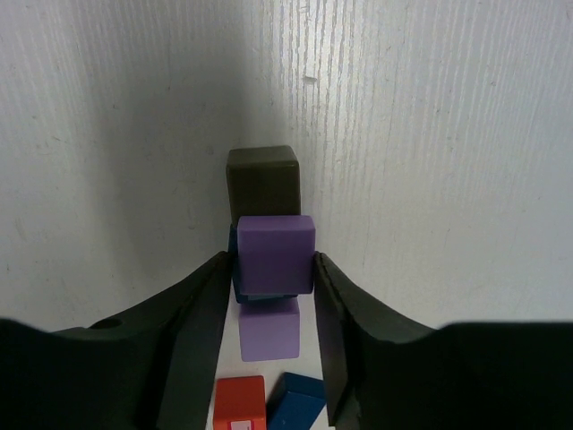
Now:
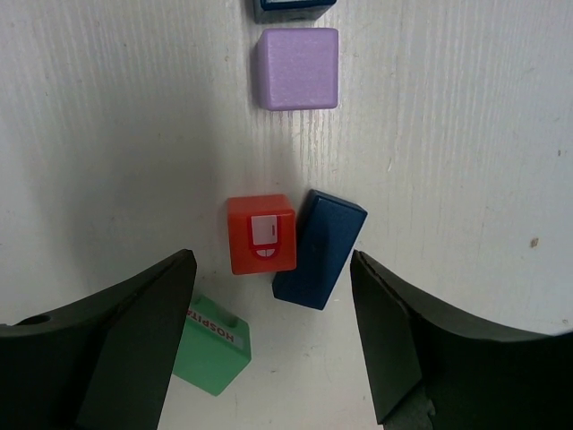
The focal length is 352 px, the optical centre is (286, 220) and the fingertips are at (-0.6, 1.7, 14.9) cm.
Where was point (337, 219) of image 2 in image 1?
[303, 405]
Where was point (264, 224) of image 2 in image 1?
[241, 426]
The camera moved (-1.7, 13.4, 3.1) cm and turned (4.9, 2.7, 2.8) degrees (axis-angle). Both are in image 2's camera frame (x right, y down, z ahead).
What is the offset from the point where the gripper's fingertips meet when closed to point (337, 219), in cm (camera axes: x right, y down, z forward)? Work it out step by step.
Same point in image 1: (303, 405)
Lens distortion: small
Corrected for the turn = (303, 405) rotated by (-4.9, -2.7, -2.8) degrees = (297, 444)
Disparity in y = 444 - 219 = 225 px
Pixels from centre = 444 - 220 = 224 px
Depth = (focal length * move down - pixels from centre * move ahead) / disparity = (352 * 13.4 - 224 * 3.1) / 225 = (4716.8 - 694.4) / 225 = 4022.4 / 225 = 17.9 cm
Right of the camera = (x - centre x) * depth / focal length = (337 - 286) * 17.9 / 352 = 2.6 cm
Down from the camera = (y - centre y) * depth / focal length = (219 - 220) * 17.9 / 352 = -0.1 cm
Offset = (right, down, depth) - fingertips = (2.6, -0.1, 17.9) - (-0.6, 1.7, 14.9) = (3.2, -1.8, 3.0) cm
Would the fingertips close on that exact spot? no
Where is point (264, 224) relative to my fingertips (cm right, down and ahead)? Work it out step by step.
Same point in image 1: (241, 426)
Lens distortion: small
Corrected for the turn = (241, 426) rotated by (-4.9, -2.7, -2.8) degrees = (233, 473)
Disparity in y = 473 - 224 = 249 px
Pixels from centre = 473 - 220 = 253 px
Depth = (focal length * move down - pixels from centre * move ahead) / disparity = (352 * 13.4 - 253 * 3.1) / 249 = (4716.8 - 784.3) / 249 = 3932.5 / 249 = 15.8 cm
Right of the camera = (x - centre x) * depth / focal length = (264 - 286) * 15.8 / 352 = -1.0 cm
Down from the camera = (y - centre y) * depth / focal length = (224 - 220) * 15.8 / 352 = 0.2 cm
Offset = (right, down, depth) - fingertips = (-1.0, 0.2, 15.8) - (-0.6, 1.7, 14.9) = (-0.4, -1.5, 0.9) cm
Would the fingertips close on that exact spot? no
